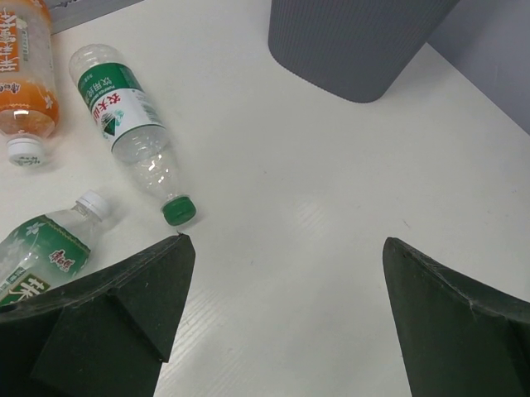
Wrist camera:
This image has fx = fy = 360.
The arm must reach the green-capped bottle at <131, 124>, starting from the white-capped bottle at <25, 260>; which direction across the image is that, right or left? Right
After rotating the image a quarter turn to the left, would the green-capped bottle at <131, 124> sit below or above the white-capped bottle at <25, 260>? Above
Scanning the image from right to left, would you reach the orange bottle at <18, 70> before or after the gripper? After
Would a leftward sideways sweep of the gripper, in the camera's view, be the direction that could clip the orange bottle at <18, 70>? Yes
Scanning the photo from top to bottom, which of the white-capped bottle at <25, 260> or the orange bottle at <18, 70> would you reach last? The white-capped bottle
